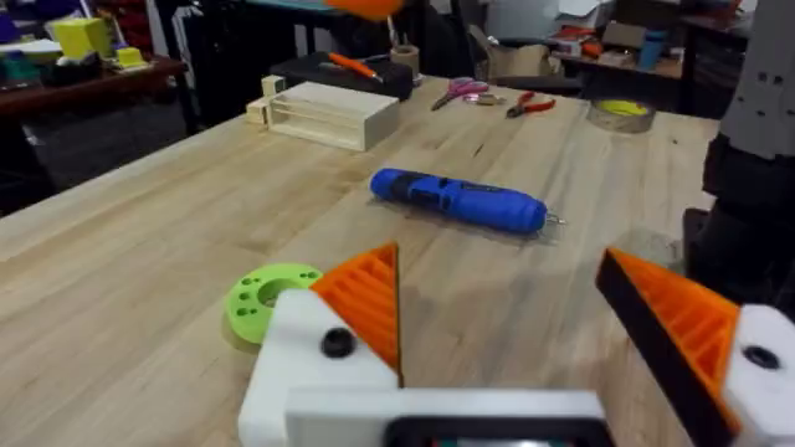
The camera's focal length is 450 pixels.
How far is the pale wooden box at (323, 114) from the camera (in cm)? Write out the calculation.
Physical size ≈ 21.5 cm
Edge pixels: (267, 104), (397, 128)
Size in pixels = √((397 - 267)² + (128 - 104)²) = 132 px
Depth = focal length × physical size / size in pixels = 450 × 21.5 / 132 = 73.3 cm
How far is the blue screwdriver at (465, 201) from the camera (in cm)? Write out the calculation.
Physical size ≈ 23.2 cm
Edge pixels: (370, 182), (564, 221)
Size in pixels = √((564 - 370)² + (221 - 182)²) = 198 px
Depth = focal length × physical size / size in pixels = 450 × 23.2 / 198 = 52.7 cm
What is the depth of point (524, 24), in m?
2.096
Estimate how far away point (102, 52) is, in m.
1.437
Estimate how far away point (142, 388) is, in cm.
33.2
